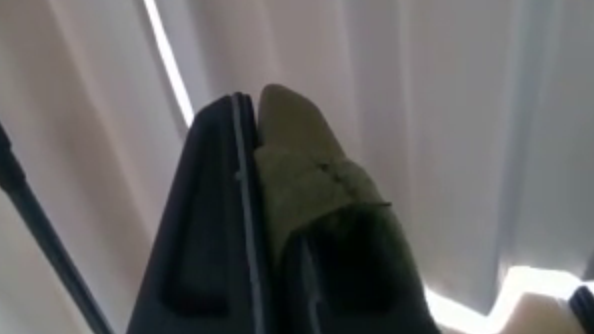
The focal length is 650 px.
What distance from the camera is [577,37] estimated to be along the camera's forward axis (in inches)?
35.24

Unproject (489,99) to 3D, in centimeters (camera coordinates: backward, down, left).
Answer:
(-91.5, -9.1, -24.9)

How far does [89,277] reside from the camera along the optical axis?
1.06 m

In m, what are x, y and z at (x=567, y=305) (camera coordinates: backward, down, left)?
(-1.304, 0.255, -0.490)

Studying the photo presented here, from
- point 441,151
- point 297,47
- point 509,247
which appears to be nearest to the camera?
point 297,47

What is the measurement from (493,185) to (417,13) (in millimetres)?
338

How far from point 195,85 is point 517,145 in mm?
475

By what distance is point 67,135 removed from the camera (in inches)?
34.01

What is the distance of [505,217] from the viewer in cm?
110.8

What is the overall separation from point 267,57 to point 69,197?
361 mm

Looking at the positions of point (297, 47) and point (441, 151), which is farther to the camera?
point (441, 151)

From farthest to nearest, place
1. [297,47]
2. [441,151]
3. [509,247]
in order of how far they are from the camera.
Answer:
[509,247] → [441,151] → [297,47]

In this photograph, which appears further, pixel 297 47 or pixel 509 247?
pixel 509 247

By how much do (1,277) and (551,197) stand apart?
0.92 metres

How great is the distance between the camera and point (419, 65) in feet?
2.87

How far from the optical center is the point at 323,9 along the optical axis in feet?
2.55

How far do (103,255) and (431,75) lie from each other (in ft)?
1.90

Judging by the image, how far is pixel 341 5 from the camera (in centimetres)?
76.6

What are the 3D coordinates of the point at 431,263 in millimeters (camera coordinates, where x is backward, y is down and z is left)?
(-1205, 168, -228)

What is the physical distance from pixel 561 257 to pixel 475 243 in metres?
0.21

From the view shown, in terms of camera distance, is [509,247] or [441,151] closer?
[441,151]

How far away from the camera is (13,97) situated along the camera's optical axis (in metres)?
0.78

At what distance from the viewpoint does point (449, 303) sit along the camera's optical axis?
130.6cm
